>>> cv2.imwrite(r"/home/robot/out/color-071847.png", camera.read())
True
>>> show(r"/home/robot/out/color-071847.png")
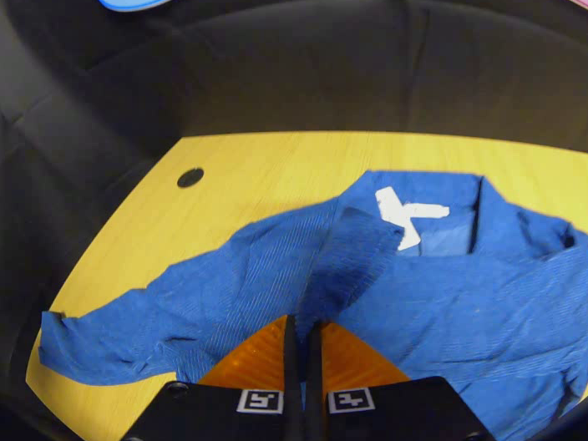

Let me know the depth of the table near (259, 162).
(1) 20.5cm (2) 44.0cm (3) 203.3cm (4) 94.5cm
(2) 44.0cm
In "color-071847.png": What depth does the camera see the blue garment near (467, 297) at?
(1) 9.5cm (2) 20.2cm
(2) 20.2cm
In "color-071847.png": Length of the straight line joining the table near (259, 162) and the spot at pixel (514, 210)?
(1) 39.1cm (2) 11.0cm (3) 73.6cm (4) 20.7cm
(1) 39.1cm
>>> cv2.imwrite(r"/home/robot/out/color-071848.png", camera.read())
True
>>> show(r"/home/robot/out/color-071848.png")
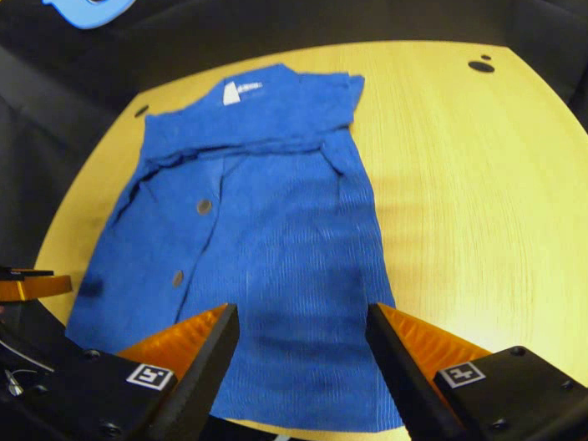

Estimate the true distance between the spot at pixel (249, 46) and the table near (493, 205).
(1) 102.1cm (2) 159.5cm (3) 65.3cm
(3) 65.3cm
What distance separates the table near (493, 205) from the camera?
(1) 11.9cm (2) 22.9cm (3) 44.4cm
(2) 22.9cm
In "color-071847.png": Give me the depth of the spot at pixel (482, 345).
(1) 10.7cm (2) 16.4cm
(2) 16.4cm
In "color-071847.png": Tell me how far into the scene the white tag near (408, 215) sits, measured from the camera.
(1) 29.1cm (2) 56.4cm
(1) 29.1cm
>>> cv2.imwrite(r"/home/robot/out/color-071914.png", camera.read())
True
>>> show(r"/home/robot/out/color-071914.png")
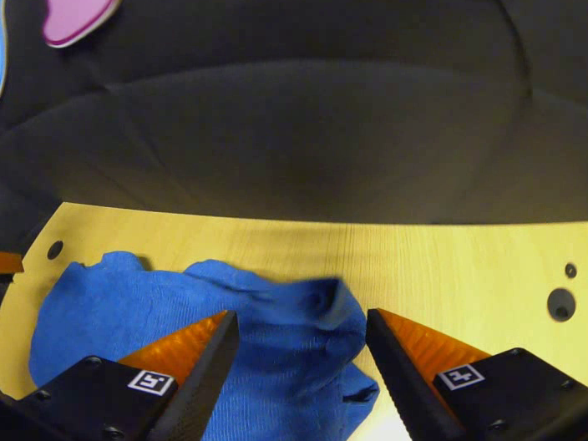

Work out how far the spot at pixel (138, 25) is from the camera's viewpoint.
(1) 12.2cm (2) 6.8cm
(1) 12.2cm
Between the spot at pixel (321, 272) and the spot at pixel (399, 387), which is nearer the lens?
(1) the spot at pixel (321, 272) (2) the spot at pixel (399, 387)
(2) the spot at pixel (399, 387)
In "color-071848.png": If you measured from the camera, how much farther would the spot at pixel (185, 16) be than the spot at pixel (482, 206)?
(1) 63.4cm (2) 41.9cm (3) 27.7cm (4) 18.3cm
(4) 18.3cm
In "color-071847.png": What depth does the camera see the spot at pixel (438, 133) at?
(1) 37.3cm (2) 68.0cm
(1) 37.3cm
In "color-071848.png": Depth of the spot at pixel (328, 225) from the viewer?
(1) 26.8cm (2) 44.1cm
(1) 26.8cm
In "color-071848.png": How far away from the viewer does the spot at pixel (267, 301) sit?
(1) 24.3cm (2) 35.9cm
(1) 24.3cm
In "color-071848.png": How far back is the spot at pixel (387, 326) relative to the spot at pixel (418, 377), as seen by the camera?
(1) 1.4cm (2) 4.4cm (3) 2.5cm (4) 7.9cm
(2) 4.4cm
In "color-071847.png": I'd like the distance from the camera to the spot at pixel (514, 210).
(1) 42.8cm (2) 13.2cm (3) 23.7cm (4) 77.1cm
(3) 23.7cm
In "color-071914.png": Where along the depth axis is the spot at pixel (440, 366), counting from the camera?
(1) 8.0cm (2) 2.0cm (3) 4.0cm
(1) 8.0cm
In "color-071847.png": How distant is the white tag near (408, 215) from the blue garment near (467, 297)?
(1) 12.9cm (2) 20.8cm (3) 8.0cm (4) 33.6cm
(1) 12.9cm
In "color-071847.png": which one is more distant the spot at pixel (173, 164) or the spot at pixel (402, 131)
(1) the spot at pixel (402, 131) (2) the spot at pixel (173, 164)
(2) the spot at pixel (173, 164)
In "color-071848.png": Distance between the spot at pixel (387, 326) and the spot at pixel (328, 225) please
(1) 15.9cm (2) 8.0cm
(1) 15.9cm
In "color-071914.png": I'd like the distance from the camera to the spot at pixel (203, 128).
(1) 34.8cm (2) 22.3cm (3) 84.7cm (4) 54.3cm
(2) 22.3cm
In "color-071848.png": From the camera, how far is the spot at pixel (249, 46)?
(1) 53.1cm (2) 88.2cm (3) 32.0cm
(1) 53.1cm
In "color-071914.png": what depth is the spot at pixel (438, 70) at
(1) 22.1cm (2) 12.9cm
(2) 12.9cm
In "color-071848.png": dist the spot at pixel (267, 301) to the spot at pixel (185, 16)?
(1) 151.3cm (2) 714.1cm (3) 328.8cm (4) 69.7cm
(4) 69.7cm
